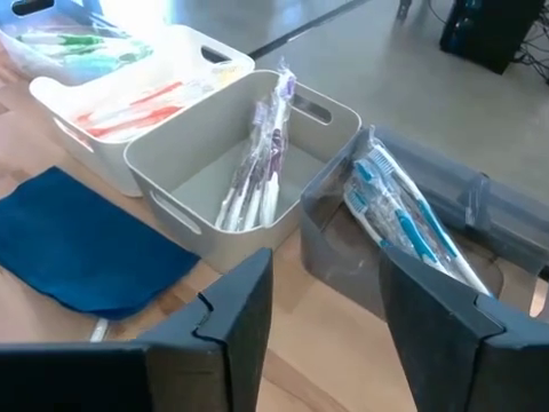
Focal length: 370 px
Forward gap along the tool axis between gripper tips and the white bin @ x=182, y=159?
In the pointing direction, the distance still to close between the jaws and the white bin @ x=182, y=159 is 26.9 cm.
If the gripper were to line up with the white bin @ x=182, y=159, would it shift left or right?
To bring the tool in line with the white bin @ x=182, y=159, nudge it left.
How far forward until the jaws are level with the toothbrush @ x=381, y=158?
The remaining forward travel before the fingers are even with the toothbrush @ x=381, y=158 is 24.6 cm.
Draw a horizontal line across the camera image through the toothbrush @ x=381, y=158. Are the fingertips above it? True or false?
False.
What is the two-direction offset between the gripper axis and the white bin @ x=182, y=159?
The sideways and vertical offset from the gripper's axis to the white bin @ x=182, y=159 is 12.8 cm to the left and 3.5 cm down.
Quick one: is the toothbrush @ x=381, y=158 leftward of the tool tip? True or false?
False.
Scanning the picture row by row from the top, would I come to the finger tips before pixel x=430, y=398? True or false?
True.
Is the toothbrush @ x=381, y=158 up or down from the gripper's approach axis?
In the tool frame, the vertical direction toward the toothbrush @ x=381, y=158 is down.
